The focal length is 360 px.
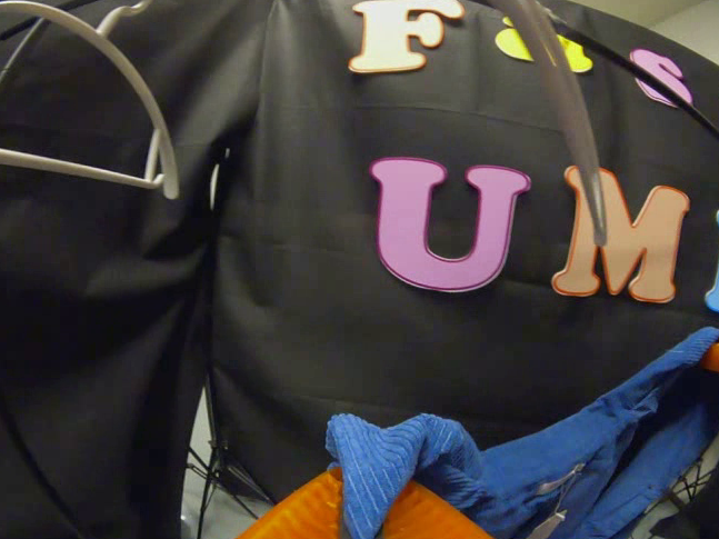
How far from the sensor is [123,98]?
0.414 m

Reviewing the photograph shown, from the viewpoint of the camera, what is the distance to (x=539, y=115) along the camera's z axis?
56.0cm

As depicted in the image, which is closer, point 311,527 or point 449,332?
point 311,527

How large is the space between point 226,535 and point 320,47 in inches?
61.75

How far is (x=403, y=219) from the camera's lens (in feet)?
2.097

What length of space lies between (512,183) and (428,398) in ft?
1.686

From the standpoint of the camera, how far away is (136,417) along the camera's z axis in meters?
0.477

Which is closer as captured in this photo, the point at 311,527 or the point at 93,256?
the point at 311,527

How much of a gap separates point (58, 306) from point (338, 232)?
1.656 ft

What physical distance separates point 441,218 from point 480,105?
270mm

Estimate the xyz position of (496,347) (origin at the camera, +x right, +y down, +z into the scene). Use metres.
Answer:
(0.270, 0.170, 0.647)

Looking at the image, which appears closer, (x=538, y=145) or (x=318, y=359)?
(x=538, y=145)

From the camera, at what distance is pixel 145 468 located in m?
0.480

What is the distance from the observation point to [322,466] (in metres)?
0.799

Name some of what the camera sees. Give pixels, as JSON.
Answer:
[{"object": "white hanger", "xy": [97, 109]}, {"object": "blue garment", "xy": [539, 465]}]

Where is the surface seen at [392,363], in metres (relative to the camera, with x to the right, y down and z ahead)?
(0.068, 0.216, 0.693)

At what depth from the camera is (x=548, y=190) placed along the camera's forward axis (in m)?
0.567

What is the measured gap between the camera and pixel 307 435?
0.772 m
